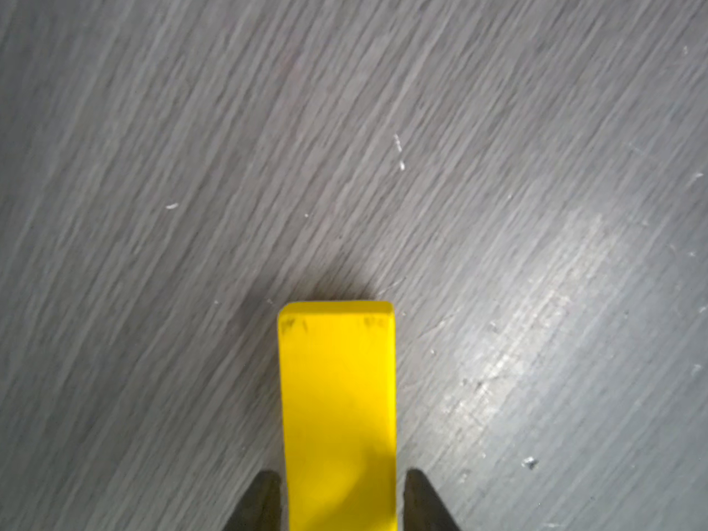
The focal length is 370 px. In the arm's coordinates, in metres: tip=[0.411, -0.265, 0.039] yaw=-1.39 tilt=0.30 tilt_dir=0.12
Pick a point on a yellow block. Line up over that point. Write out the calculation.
Yellow block: at (321, 486)
Spot straight below the gripper: (332, 494)
Error right in the picture ≈ -0.003 m
Error up in the picture ≈ 0.006 m
Picture right, in the arm's axes = (cos(yaw), sin(yaw)) = (cos(-1.39), sin(-1.39)) = (0.180, -0.984)
Picture up, in the arm's axes = (-sin(yaw), cos(yaw)) = (0.984, 0.180)
Move = error right · picture right + error up · picture up = -0.003 · (0.180, -0.984) + 0.006 · (0.984, 0.180) = (0.005, 0.004) m
Goal = tip + move = (0.411, -0.265) + (0.005, 0.004) = (0.416, -0.261) m
Length of the move = √(0.005² + 0.004²) = 0.006 m
Lined up to begin with (within 0.02 m)? 0.006 < 0.02, so yes
